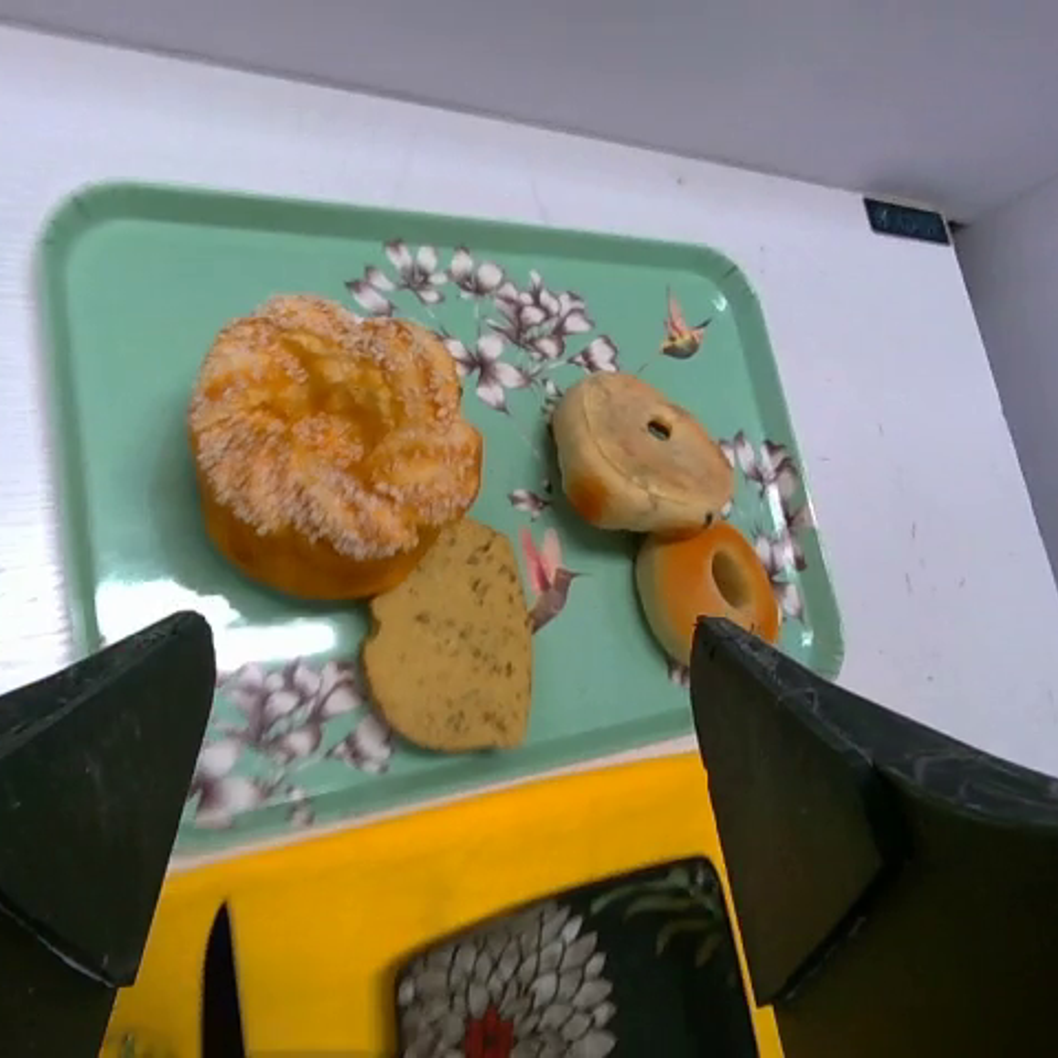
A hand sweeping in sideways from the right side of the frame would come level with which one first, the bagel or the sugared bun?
the bagel
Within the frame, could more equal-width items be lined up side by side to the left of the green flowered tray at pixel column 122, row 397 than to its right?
no
